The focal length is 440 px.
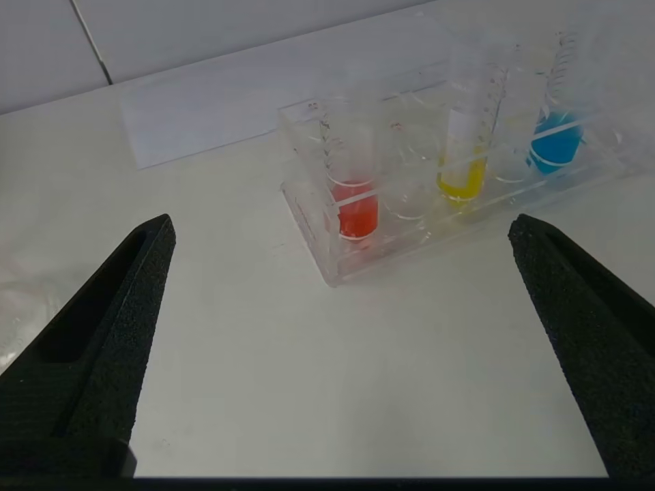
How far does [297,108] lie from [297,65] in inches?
2.27

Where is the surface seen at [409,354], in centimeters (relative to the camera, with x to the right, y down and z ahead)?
(4.7, 6.3, 25.7)

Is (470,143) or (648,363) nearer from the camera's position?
(648,363)

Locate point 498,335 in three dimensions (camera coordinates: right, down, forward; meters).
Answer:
(0.100, 0.053, 0.264)

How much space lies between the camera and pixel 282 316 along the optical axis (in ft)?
0.879

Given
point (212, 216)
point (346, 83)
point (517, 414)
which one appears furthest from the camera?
point (346, 83)

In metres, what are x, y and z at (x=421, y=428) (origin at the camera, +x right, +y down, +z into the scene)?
(0.050, 0.097, 0.236)

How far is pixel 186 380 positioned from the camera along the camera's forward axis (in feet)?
0.808

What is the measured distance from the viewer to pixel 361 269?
28.5 centimetres

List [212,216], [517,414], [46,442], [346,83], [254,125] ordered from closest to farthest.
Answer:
[46,442] → [517,414] → [212,216] → [254,125] → [346,83]

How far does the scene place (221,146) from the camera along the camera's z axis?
340 mm

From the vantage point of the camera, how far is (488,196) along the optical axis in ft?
1.034

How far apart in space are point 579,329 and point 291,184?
24.7cm

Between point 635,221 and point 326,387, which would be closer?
point 326,387

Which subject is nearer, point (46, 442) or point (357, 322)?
point (46, 442)

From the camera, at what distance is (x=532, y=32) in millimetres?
426

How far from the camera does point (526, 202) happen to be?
315 mm

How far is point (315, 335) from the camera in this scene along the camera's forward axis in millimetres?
262

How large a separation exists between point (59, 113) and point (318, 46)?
0.774 feet

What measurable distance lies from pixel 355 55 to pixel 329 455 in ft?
1.086

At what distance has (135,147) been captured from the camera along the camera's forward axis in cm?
33.6

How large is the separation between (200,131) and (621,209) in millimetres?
315

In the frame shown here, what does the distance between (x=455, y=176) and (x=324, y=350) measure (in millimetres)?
129
